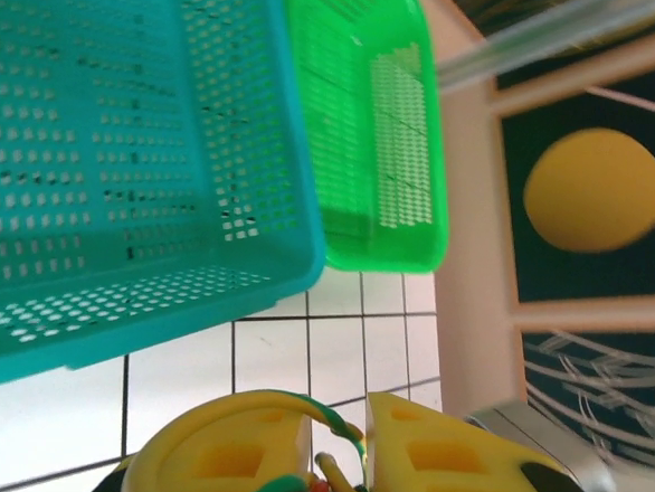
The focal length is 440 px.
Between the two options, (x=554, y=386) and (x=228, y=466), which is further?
(x=554, y=386)

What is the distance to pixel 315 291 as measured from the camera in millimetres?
503

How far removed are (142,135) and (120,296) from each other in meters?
0.146

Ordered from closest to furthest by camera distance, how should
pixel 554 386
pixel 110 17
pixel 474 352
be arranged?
pixel 110 17
pixel 554 386
pixel 474 352

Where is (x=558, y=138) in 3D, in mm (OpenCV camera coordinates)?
(352, -164, 669)

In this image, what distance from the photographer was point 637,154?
1.969 ft

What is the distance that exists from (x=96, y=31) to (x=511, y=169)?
23.69 inches

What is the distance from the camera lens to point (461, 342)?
2.398 ft

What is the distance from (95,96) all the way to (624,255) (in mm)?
651

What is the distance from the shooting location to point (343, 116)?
57.9 cm

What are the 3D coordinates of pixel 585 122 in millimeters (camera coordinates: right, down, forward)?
(380, -182, 647)

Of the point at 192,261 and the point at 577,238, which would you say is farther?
the point at 577,238

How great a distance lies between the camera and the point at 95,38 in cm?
34.8

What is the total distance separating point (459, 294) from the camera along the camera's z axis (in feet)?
2.434

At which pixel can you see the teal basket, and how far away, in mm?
(142, 182), 360 mm

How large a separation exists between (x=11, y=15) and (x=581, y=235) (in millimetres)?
687

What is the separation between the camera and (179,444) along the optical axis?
2.71 inches

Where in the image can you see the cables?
[343,484]

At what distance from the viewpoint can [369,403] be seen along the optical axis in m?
0.084
